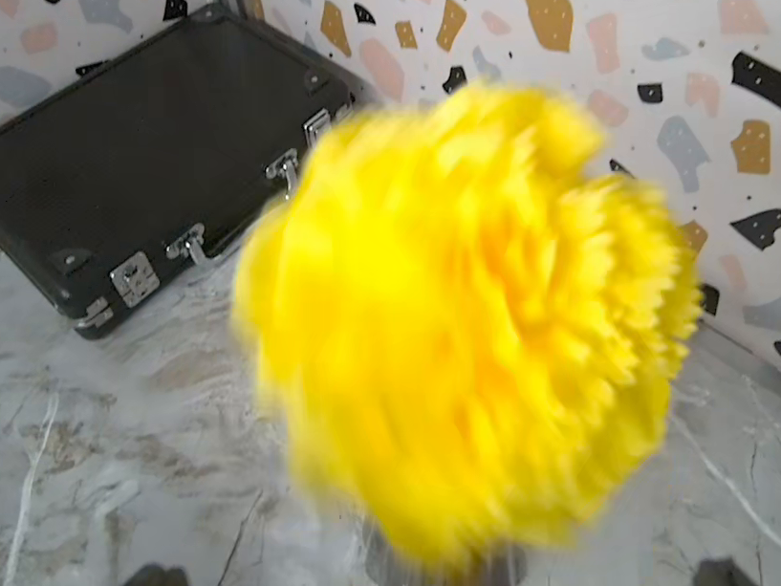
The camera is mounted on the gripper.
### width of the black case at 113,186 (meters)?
0.296m.

